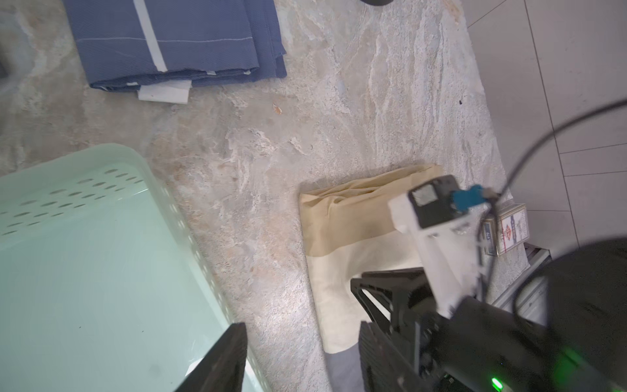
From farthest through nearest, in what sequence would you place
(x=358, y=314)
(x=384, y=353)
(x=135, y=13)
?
(x=358, y=314), (x=135, y=13), (x=384, y=353)

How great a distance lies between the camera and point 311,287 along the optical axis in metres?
0.259

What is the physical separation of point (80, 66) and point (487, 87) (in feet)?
1.685

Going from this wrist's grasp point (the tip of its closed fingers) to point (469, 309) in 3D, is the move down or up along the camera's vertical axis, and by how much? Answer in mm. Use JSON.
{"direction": "down", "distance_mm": 22}

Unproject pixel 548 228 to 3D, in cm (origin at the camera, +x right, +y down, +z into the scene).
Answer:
(42.3, 4.5, 38.3)

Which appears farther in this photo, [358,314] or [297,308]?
[358,314]

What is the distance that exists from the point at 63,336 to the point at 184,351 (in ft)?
0.311

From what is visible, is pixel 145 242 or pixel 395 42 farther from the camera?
pixel 395 42

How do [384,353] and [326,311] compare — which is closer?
[384,353]

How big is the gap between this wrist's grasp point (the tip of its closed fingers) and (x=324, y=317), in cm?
18.4

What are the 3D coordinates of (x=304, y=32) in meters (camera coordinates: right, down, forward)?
(-0.003, -0.179, 0.248)

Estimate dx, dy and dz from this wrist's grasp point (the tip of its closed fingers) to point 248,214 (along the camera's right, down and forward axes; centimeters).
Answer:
(-6.2, -3.7, 13.6)

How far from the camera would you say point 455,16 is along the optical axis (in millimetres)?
329

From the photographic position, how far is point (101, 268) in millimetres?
189

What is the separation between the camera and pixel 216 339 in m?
0.223

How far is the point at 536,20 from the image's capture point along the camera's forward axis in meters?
0.305

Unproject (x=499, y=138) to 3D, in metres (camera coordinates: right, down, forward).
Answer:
(0.323, -0.100, 0.369)

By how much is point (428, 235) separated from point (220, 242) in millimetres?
189

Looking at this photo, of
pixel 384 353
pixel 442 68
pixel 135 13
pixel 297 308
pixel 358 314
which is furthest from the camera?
pixel 442 68

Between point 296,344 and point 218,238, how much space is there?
0.476 ft

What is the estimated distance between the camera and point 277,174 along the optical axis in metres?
0.241

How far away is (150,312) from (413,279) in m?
0.241

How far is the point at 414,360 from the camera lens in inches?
6.41

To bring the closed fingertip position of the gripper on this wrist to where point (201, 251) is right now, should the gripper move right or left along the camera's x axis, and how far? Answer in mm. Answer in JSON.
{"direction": "left", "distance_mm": 105}

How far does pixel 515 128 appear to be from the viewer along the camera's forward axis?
0.353 metres

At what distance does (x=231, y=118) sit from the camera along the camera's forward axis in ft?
0.735

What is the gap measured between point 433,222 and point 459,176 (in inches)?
9.36
